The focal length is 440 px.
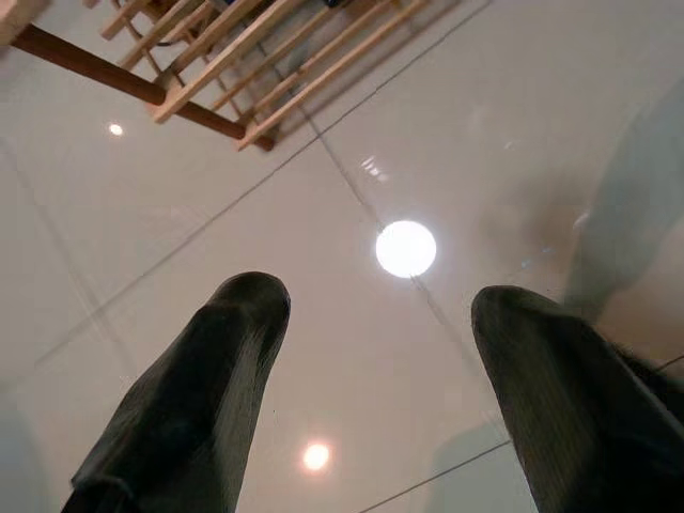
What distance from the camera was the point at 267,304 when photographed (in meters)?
0.089

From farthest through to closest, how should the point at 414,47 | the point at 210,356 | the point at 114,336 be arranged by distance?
the point at 114,336 → the point at 414,47 → the point at 210,356

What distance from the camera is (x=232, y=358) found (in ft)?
0.220

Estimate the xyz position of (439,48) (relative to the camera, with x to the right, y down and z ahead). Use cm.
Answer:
(13.8, -30.2, 62.7)

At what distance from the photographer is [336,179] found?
2.248 feet

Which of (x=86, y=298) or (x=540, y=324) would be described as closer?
(x=540, y=324)

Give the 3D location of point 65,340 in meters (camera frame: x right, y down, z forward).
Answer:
(-0.570, 0.171, 0.887)

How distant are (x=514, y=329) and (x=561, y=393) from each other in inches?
0.72

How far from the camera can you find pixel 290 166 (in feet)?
2.307

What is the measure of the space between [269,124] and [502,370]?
0.635m

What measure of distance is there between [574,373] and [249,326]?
2.01 inches

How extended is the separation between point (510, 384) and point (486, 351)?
12 millimetres

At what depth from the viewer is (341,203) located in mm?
687

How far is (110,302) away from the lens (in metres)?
0.838

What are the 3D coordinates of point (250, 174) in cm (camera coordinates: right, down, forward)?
(-15.6, -13.6, 72.5)

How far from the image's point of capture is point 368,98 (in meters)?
0.658

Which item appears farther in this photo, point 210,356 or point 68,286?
point 68,286

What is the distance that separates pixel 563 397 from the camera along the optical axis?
0.063 metres

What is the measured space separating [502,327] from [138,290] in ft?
2.752

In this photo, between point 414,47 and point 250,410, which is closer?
point 250,410

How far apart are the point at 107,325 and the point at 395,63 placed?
0.709 meters

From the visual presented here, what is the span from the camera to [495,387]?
3.68 inches

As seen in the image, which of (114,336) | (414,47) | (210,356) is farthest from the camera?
(114,336)
